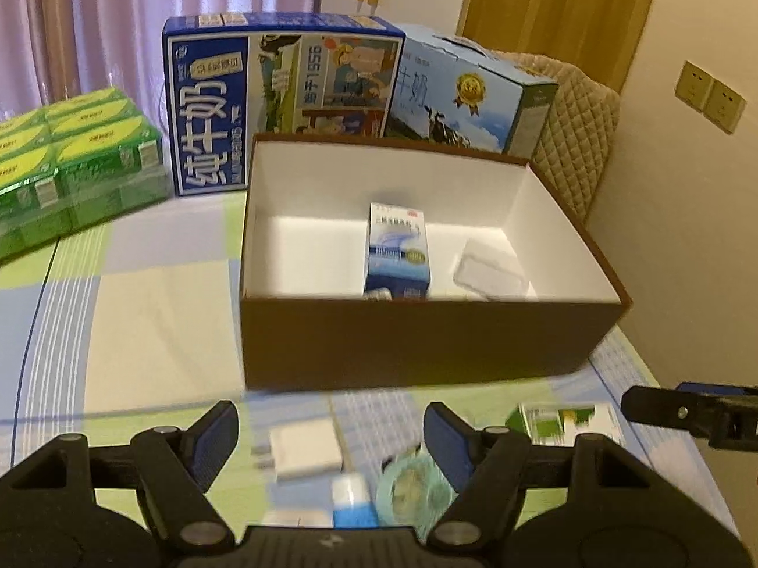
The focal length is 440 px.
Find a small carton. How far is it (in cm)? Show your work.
Location: (396, 252)
Edges: (367, 249), (428, 254)
Apparent size = sqrt((428 - 367)**2 + (254 - 249)**2) = 61 px
Real size ~ 6.5 cm
Depth = focal length * real size / apparent size = 440 * 6.5 / 61 = 46.9 cm
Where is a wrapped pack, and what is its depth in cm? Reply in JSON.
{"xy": [63, 161], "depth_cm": 40.9}
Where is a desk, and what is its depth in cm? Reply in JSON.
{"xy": [109, 341], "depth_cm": 37.7}
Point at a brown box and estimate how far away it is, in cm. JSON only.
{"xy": [423, 335], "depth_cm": 32.4}
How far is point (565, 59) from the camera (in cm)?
67.8
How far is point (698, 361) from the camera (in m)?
0.706
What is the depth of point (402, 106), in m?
0.607
